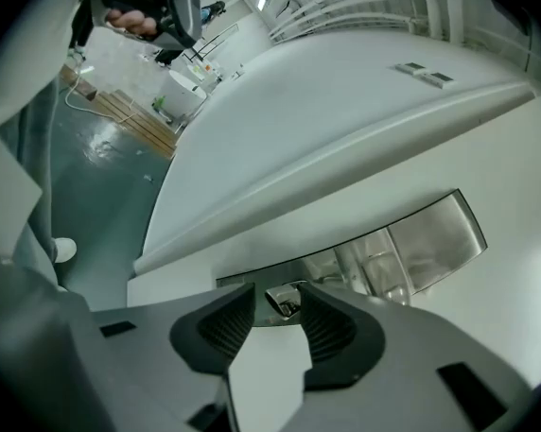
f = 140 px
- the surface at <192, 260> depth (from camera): 0.256m
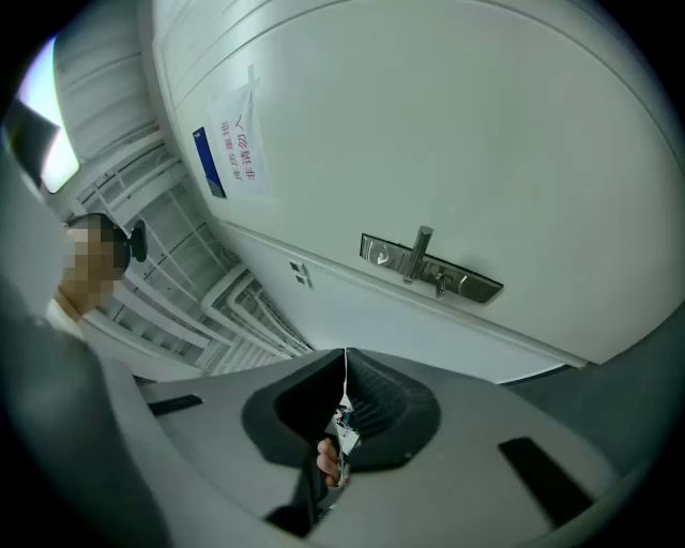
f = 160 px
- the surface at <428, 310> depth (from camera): 0.525m
